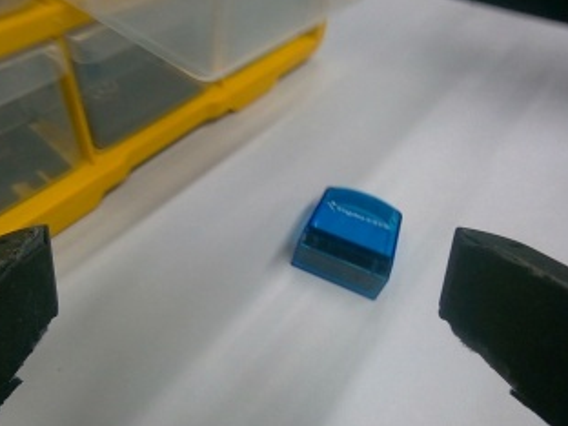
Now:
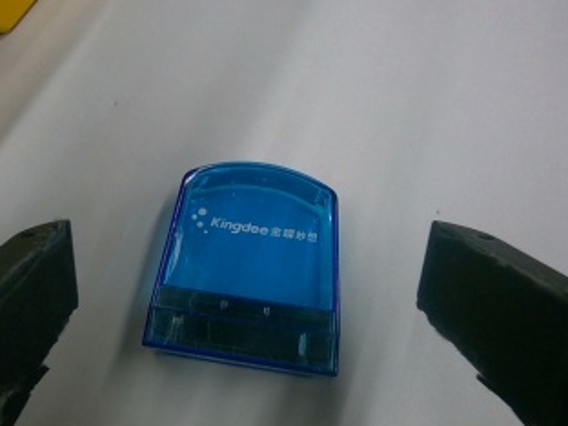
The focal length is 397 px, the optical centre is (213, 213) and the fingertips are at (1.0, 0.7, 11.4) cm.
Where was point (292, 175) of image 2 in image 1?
[382, 203]
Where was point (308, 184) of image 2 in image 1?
[389, 206]
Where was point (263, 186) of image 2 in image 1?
[364, 208]
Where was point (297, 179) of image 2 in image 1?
[384, 205]
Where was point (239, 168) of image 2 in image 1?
[354, 194]
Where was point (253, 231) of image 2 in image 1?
[357, 217]
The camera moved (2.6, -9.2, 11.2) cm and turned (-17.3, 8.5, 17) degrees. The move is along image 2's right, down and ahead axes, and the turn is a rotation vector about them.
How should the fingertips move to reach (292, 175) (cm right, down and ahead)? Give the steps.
Same point in image 1: (382, 203)
Lens distortion: small
Without the rotation = (382, 203) rotated by (17.3, -8.5, -17) degrees = (298, 41)
Disparity in y = 41 − 175 = -134 px
Pixels from centre = 41 − 213 = -172 px
Depth = (focal length × move down − pixels from centre × move ahead) ÷ disparity = (397 × (-9.2) − (-172) × 11.2) ÷ (-134) = (-3652.4 − (-1926.4)) ÷ (-134) = -1726 ÷ (-134) = 12.9 cm
Right of the camera = (x − centre x) × depth ÷ focal length = (292 − 213) × 12.9 ÷ 397 = 2.6 cm
Down from the camera = (y − centre y) × depth ÷ focal length = (175 − 213) × 12.9 ÷ 397 = -1.2 cm
Offset = (right, down, depth) − fingertips = (2.6, -1.2, 12.9) − (1.0, 0.7, 11.4) = (1.6, -1.9, 1.5) cm
Between the fingers? no
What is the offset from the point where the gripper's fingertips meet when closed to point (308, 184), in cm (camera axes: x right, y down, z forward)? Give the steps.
Same point in image 1: (389, 206)
Lens distortion: small
Without the rotation = (389, 206) rotated by (17.3, -8.5, -17) degrees = (305, 42)
Disparity in y = 42 − 184 = -142 px
Pixels from centre = 42 − 213 = -171 px
Depth = (focal length × move down − pixels from centre × move ahead) ÷ disparity = (397 × (-9.2) − (-171) × 11.2) ÷ (-142) = (-3652.4 − (-1915.2)) ÷ (-142) = -1737.2 ÷ (-142) = 12.2 cm
Right of the camera = (x − centre x) × depth ÷ focal length = (308 − 213) × 12.2 ÷ 397 = 2.9 cm
Down from the camera = (y − centre y) × depth ÷ focal length = (184 − 213) × 12.2 ÷ 397 = -0.9 cm
Offset = (right, down, depth) − fingertips = (2.9, -0.9, 12.2) − (1.0, 0.7, 11.4) = (1.9, -1.6, 0.8) cm
Between the fingers? maybe
